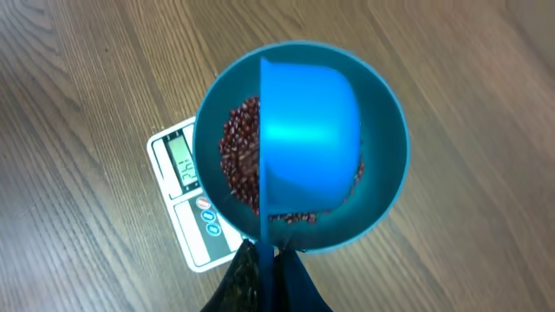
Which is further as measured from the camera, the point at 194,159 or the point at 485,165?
the point at 485,165

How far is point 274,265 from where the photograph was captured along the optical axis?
0.077 metres

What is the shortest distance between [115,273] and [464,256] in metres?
0.371

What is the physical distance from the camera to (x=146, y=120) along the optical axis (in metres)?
0.326

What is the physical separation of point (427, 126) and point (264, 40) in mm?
222

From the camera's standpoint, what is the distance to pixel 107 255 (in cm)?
29.6

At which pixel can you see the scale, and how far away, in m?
(186, 221), 0.288 m

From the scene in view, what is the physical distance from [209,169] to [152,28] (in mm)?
228

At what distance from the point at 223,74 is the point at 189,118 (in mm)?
120

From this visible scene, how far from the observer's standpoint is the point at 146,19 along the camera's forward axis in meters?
0.351

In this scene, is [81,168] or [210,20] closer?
[81,168]

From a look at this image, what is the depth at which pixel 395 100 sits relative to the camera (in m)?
0.219

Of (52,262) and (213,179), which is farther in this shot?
(52,262)

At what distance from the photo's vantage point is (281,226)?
0.250 metres

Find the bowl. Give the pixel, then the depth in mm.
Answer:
[392, 165], 229 mm

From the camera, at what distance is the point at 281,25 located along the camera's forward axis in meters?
0.352

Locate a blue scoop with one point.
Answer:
[308,139]

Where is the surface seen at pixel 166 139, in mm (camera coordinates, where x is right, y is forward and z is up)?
(-118, 304, 16)

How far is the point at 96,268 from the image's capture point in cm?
29.4

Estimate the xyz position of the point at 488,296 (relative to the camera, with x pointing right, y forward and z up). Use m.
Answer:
(0.224, 0.292, -0.149)

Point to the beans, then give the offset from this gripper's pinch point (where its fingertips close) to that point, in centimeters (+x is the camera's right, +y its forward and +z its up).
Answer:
[236, 160], offset (-3.5, 16.1, 2.9)
